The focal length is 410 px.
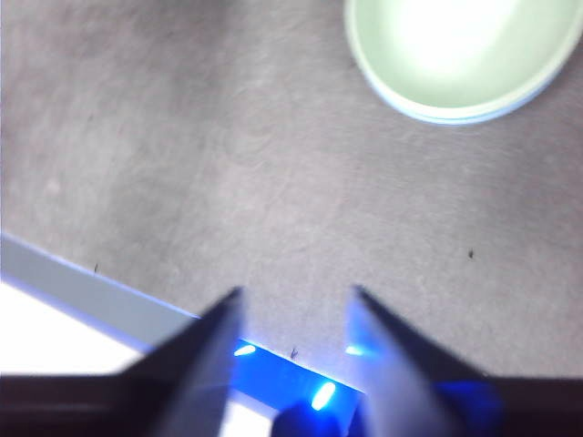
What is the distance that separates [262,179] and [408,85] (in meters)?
0.146

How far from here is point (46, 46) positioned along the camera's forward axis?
0.467 m

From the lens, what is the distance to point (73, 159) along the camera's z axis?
44.0 centimetres

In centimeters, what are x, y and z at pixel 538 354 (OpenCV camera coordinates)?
(17.1, 9.8, 29.4)

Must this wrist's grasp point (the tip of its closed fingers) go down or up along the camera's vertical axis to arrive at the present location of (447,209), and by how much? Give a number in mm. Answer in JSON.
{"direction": "up", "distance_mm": 32}

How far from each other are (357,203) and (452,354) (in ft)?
0.843

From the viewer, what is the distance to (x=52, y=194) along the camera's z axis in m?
0.444

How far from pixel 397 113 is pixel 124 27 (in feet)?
0.997

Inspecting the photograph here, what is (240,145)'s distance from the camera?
0.381 metres

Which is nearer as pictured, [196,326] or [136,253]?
[196,326]

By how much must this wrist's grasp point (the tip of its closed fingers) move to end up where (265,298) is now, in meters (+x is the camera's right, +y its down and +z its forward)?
(-0.029, 0.045, 0.227)

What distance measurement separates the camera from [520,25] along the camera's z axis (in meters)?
0.301

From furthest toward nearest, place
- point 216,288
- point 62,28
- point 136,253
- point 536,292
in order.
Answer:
point 62,28 → point 136,253 → point 216,288 → point 536,292

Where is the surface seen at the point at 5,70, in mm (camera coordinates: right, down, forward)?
(-346, -174, 484)

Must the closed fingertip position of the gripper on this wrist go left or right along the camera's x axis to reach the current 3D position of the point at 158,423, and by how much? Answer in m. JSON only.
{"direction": "left", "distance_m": 0.023}

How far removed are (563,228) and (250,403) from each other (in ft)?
0.931

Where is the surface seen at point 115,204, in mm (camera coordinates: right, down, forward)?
(-186, -13, 418)

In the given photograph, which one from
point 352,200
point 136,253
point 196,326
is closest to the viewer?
point 196,326

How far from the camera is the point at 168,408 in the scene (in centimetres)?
7.1

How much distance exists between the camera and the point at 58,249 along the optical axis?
434mm

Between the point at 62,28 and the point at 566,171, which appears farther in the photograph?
the point at 62,28

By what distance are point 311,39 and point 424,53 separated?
10.0 centimetres

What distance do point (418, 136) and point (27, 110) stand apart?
0.429m

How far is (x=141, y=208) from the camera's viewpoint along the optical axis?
0.408 meters

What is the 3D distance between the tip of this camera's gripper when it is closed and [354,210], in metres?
0.218

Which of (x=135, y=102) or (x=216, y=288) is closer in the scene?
(x=216, y=288)

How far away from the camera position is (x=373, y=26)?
13.06 inches
